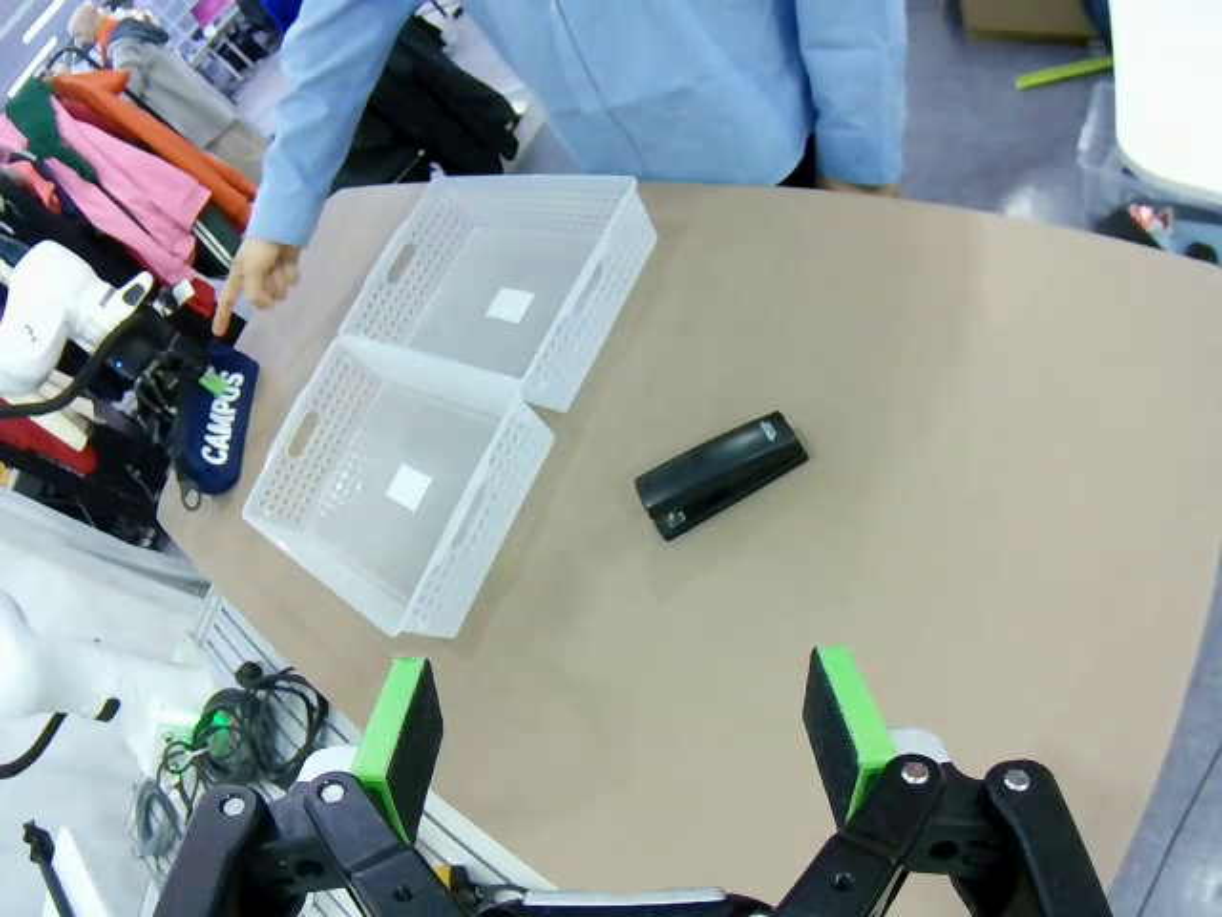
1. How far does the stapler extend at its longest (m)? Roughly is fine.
0.11m.
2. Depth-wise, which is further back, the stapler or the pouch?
The pouch.
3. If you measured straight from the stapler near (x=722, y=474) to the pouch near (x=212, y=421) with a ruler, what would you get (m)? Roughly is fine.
0.71m.
